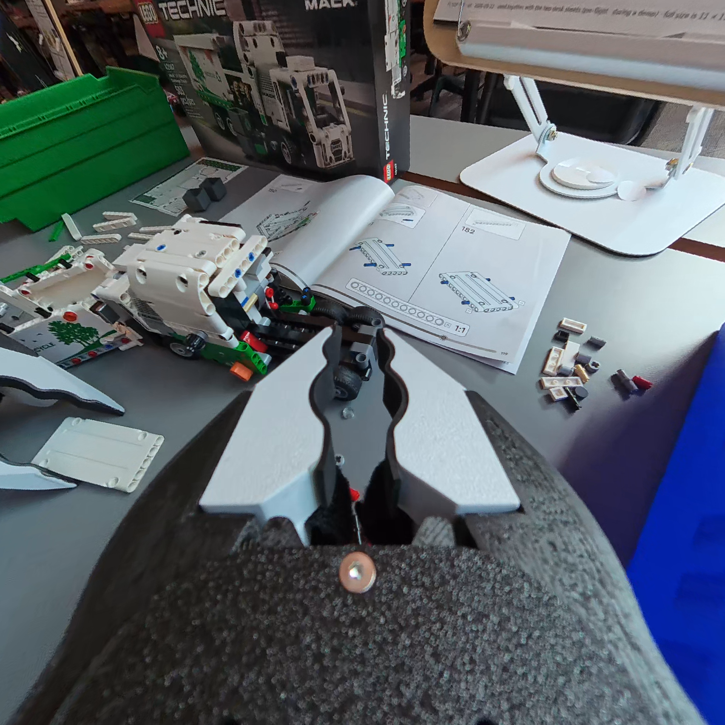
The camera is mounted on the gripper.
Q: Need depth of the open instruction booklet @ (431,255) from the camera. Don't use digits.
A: Twenty-nine centimetres
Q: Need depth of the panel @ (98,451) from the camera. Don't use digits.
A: Twenty-two centimetres
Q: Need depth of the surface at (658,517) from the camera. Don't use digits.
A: Fifteen centimetres
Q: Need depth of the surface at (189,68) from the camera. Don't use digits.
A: Forty centimetres
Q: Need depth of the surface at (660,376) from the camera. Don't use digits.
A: Twenty centimetres
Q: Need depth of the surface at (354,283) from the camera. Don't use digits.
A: Twenty-seven centimetres
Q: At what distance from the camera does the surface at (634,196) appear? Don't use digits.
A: Thirty centimetres
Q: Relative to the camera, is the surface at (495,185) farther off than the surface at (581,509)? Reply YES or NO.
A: YES
